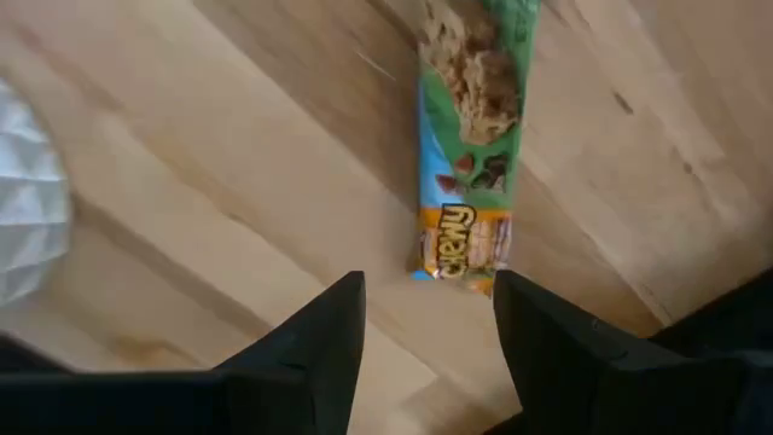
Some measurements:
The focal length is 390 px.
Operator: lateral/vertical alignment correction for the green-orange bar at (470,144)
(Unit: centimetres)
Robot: Go 1.5 cm to the right and 3.3 cm up.
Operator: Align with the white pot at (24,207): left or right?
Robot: From what I can see, left.
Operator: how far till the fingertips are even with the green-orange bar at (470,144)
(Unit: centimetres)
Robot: About 3.6 cm along the axis.
